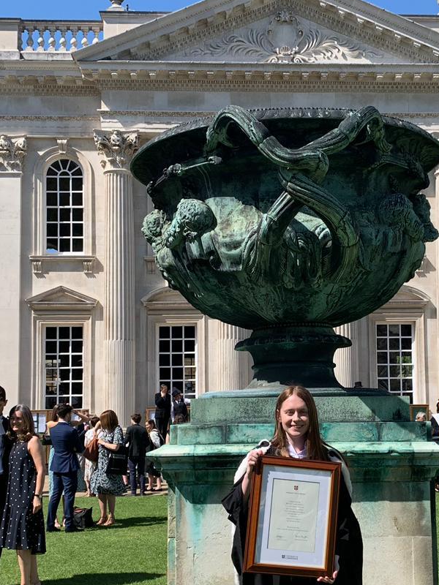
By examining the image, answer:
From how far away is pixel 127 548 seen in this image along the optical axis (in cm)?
1032

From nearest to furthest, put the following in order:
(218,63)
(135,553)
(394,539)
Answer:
(394,539), (135,553), (218,63)

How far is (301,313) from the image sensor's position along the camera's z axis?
4.81 meters

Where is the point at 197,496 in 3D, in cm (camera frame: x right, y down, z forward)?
(-12, 105, 433)

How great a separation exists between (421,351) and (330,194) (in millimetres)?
21916

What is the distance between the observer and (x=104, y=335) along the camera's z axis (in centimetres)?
2538

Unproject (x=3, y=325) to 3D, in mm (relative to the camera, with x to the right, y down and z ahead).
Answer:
(-6363, 984, 25537)

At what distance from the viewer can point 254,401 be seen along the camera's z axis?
4604 mm

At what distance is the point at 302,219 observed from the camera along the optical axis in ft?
14.8

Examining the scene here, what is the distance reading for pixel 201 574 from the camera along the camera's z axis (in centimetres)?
428

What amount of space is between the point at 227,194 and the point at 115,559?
6071mm

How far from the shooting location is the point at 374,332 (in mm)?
25771

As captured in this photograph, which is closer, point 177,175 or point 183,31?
point 177,175

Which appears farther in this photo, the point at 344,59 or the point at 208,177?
the point at 344,59

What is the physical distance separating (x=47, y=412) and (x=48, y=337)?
245 centimetres

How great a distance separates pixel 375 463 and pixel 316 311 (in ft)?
3.11

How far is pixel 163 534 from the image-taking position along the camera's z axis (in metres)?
11.4

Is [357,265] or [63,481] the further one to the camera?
[63,481]

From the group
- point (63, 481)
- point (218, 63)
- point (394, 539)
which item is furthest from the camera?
point (218, 63)

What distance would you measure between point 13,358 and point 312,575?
74.8 ft

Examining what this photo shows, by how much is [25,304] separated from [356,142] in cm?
2211

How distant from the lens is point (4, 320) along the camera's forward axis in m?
25.5

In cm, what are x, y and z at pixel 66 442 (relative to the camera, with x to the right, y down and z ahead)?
(-207, 204, 1154)
